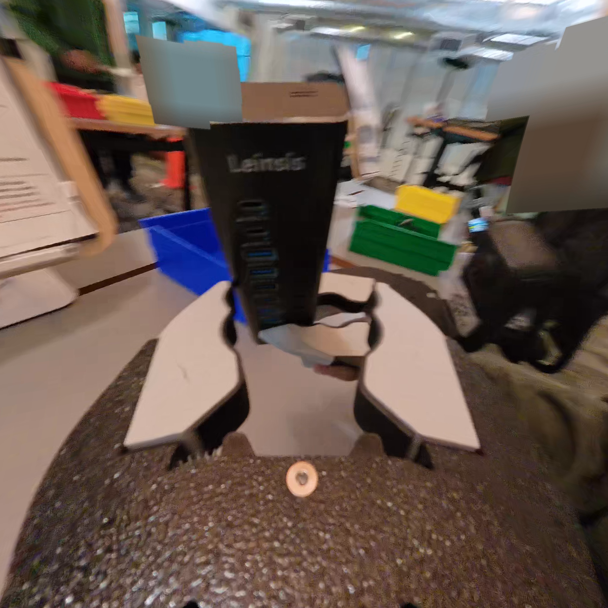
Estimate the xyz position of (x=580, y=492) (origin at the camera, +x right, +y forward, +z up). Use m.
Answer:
(0.276, 0.254, -0.188)

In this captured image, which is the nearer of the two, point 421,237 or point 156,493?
point 156,493

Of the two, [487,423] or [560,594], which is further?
[487,423]

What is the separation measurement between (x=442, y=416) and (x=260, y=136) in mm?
93

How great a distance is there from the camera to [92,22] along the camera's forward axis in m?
1.55

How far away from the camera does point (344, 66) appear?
0.92 m

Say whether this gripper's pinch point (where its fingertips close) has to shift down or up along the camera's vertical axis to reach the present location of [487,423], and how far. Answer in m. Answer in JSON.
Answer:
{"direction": "down", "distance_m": 0.040}

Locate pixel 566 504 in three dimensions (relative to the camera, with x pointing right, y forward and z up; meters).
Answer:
(0.266, 0.259, -0.204)

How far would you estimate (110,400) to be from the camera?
0.07 meters

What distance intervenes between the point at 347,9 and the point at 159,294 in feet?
22.78

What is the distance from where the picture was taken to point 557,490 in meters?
0.26

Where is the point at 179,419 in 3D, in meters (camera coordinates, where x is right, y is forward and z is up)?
(-0.031, 0.063, -0.029)

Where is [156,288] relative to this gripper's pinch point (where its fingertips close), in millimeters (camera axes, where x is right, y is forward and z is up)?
(-269, 322, 17)

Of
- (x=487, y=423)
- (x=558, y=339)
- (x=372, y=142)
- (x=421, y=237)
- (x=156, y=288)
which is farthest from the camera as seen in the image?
(x=372, y=142)

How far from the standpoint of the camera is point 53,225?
12.83 inches

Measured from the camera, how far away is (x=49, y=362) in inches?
12.33

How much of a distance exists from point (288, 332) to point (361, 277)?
0.276ft

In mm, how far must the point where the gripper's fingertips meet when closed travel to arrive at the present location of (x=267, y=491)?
106

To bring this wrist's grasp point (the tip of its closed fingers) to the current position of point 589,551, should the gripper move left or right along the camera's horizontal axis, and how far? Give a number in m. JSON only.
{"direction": "right", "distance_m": 0.258}

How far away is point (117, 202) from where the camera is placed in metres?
2.46

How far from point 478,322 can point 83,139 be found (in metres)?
1.94

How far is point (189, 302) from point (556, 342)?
1241 millimetres

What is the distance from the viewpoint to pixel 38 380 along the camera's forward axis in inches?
11.56

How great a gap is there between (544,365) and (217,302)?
4.293 feet

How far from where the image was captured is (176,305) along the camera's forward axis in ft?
1.45

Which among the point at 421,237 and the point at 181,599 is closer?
the point at 181,599

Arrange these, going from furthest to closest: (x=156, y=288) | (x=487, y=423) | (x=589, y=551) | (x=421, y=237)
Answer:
1. (x=421, y=237)
2. (x=156, y=288)
3. (x=589, y=551)
4. (x=487, y=423)
